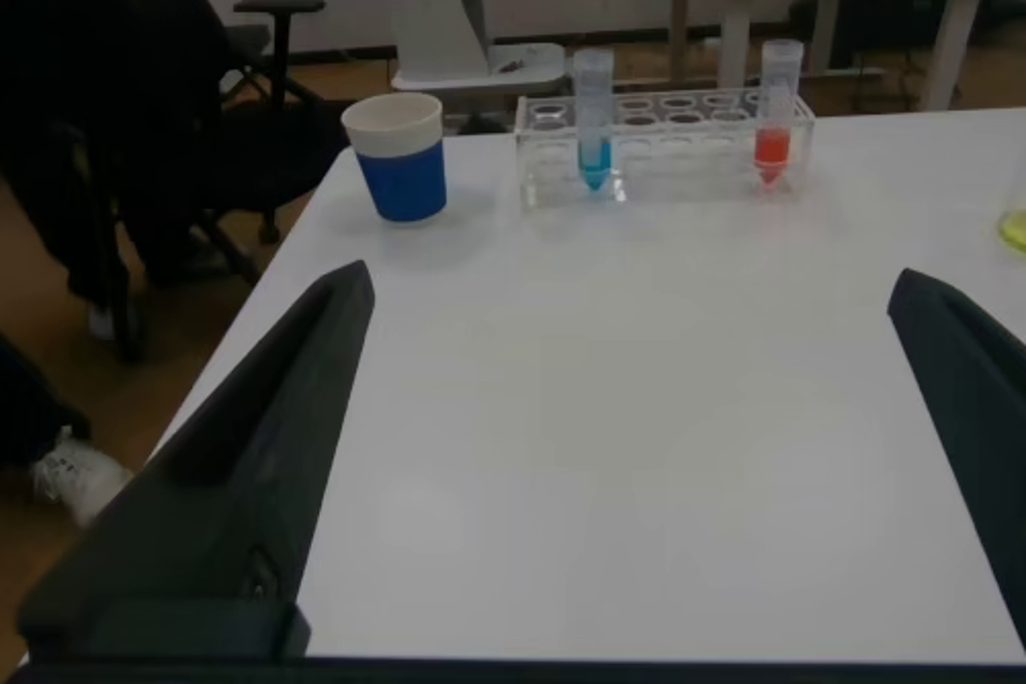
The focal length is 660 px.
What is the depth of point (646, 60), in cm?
318.7
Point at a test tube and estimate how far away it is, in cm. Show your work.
Position in the image: (592, 60)
Edges: (593, 50), (593, 189)
Size in the image = 189 - 50 = 139 px
Physical size: about 10.9 cm
Depth = focal length * physical size / size in the image = 660 * 10.9 / 139 = 51.8 cm
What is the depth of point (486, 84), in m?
2.101
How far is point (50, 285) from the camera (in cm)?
184.5
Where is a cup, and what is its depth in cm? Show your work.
Position in the image: (396, 181)
Edges: (391, 95), (397, 222)
Size in the image = sqrt((397 - 391)^2 + (222 - 95)^2) = 127 px
Physical size: about 10.5 cm
Depth = focal length * physical size / size in the image = 660 * 10.5 / 127 = 54.6 cm
